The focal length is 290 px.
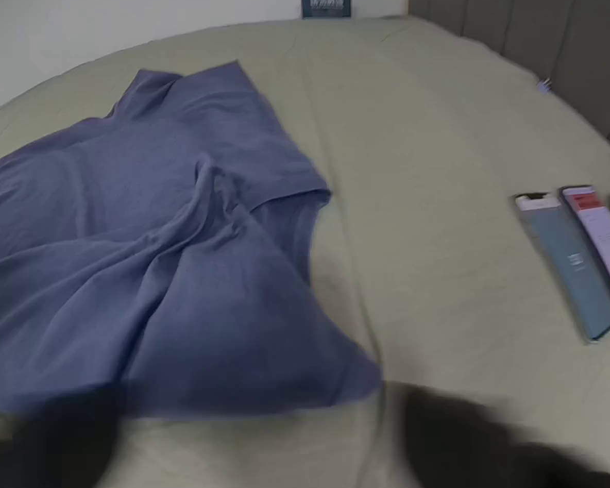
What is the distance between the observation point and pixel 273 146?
24.3 centimetres

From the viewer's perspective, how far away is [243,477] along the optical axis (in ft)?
0.351

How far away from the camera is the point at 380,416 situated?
0.128 metres

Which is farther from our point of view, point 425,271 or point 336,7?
point 336,7

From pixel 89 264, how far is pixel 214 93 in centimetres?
22.9

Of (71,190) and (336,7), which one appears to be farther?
(336,7)

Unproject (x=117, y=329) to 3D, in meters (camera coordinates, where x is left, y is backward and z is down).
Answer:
(0.131, -0.170, 0.060)

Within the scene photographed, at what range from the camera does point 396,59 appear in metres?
0.416

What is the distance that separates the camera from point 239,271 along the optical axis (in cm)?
20.0

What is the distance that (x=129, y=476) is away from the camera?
0.325 feet

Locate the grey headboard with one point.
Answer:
(568,36)

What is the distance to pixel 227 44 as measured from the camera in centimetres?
50.1

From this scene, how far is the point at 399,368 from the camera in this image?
0.143 metres

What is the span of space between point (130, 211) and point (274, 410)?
0.218 metres

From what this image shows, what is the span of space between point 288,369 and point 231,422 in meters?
0.046

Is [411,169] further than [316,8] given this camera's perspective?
No

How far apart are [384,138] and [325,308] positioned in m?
0.183

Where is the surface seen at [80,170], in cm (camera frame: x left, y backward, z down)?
(27.1, -27.8, -9.5)
